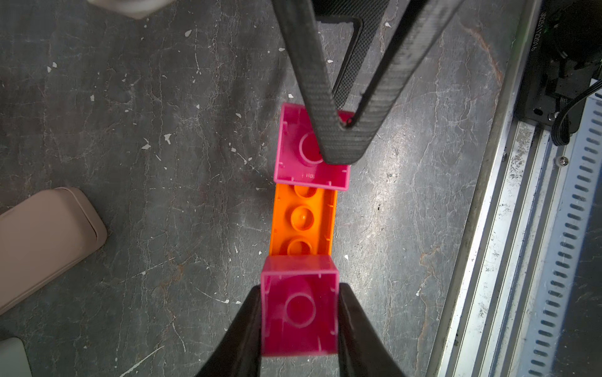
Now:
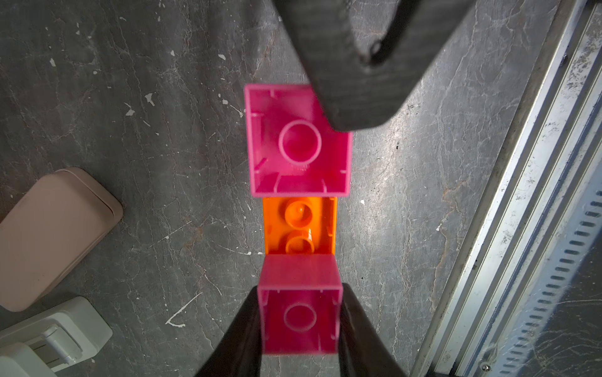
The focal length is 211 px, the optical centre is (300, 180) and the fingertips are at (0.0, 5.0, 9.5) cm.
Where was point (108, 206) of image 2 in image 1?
[94, 229]
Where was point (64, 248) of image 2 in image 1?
[30, 270]
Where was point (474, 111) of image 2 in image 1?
[441, 185]
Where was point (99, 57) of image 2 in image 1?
[135, 100]
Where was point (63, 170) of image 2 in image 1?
[63, 188]
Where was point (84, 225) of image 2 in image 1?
[63, 245]
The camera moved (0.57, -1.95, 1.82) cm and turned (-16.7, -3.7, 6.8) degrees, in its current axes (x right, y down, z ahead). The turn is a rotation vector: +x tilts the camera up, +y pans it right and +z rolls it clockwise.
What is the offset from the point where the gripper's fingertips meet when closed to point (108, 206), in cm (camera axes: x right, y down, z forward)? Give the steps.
In image 1: (94, 229)
Lens distortion: small
With the camera's turn undone = (94, 229) rotated by (16.7, 3.7, -6.8) degrees = (129, 187)
Shift in x = 129 - 108 = 21 px
Pixels from centre = 129 - 300 = -171 px
Depth = (focal length * move right - pixels from centre * move ahead) / shift = (211 * 0.57 - (-171) * 1.82) / 21 = (120.27 - (-311.22)) / 21 = 431.49 / 21 = 20.5 cm
Right of the camera = (x - centre x) * depth / focal length = (108 - 300) * 20.5 / 211 = -18.7 cm
Down from the camera = (y - centre y) * depth / focal length = (206 - 180) * 20.5 / 211 = 2.5 cm
From the fingertips = (right, down, depth) - fingertips = (-18.7, 2.5, 20.5) - (0.0, 5.0, 9.5) = (-18.7, -2.5, 11.0) cm
Would closing now pinch that exact spot? no
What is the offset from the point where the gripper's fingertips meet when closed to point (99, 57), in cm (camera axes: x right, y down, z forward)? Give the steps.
In image 1: (135, 100)
Lens distortion: small, but non-square pixels can throw off triangulation
Estimated depth: about 19.1 cm
Right of the camera: about -18.2 cm
Down from the camera: about -10.4 cm
From the fingertips = (right, down, depth) - fingertips = (-18.2, -10.4, 19.1) - (0.0, 5.0, 9.5) = (-18.2, -15.4, 9.6) cm
Would closing now pinch that exact spot? no
